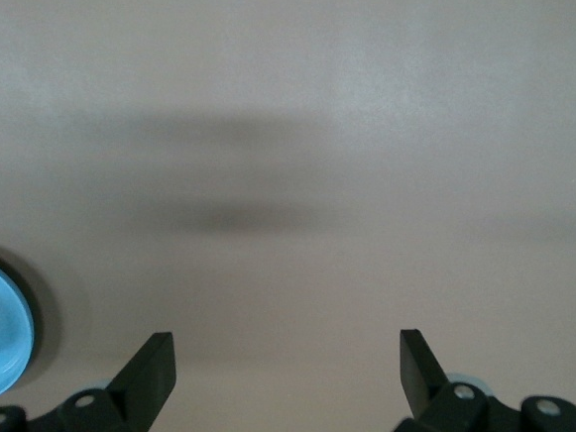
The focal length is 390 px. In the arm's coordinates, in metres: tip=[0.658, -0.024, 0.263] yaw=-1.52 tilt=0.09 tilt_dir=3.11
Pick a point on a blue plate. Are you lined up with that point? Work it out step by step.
Blue plate: pixel (12, 315)
Where the gripper would land: (302, 200)
Error right in the image ≈ -0.340 m
Error up in the image ≈ -0.130 m
Image right, in the arm's axes = (cos(yaw), sin(yaw)) = (cos(-1.52), sin(-1.52)) = (0.051, -0.999)
Image up, in the arm's axes = (-sin(yaw), cos(yaw)) = (0.999, 0.051)
Move = error right × image right + error up × image up = -0.340 × (0.051, -0.999) + (-0.130) × (0.999, 0.051) = (-0.147, 0.333) m
Goal = tip + move = (0.658, -0.024) + (-0.147, 0.333) = (0.511, 0.309) m
Distance to move = √((-0.147)² + 0.333²) = 0.364 m
Lined up (within 0.02 m)? 0.364 ≥ 0.02, so no
